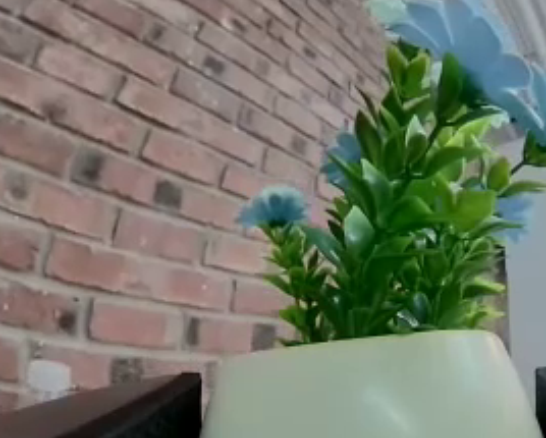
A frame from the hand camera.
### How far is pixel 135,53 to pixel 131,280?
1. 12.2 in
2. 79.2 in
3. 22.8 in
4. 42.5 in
1

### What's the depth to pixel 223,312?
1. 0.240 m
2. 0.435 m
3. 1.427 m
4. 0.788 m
2

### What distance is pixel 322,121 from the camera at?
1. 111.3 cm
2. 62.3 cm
2

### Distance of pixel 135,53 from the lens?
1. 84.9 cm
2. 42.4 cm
2

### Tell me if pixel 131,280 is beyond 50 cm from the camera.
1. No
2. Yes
1

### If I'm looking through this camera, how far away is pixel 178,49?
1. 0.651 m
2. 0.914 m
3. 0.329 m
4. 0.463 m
4

